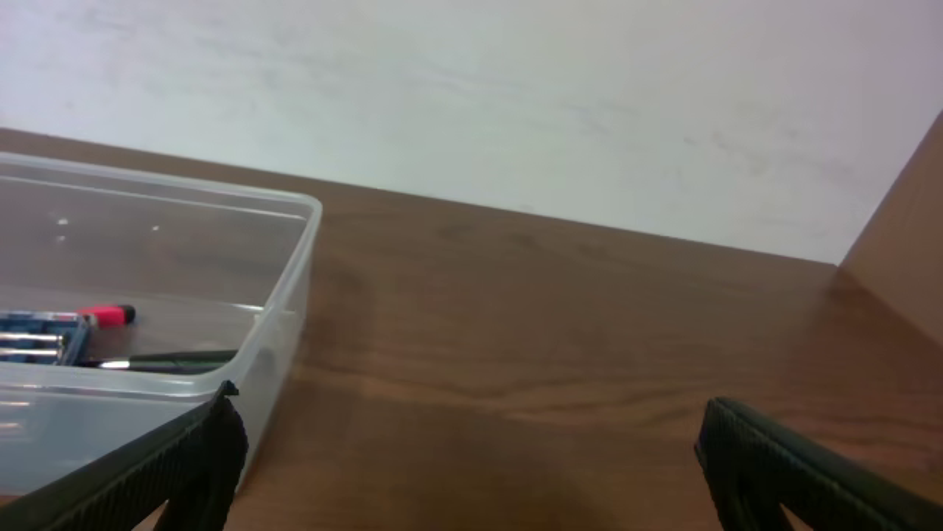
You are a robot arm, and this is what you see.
<question>Need the left-right offset of the container at (280, 295) wrt the fingertips.
1. 9.6 cm right 2. 9.6 cm left</question>
<answer>2</answer>
<question>How much farther forward along the tool axis is the container at (280, 295) than the fingertips?
1. 9.3 cm 2. 22.0 cm 3. 6.0 cm 4. 14.3 cm</question>
<answer>4</answer>
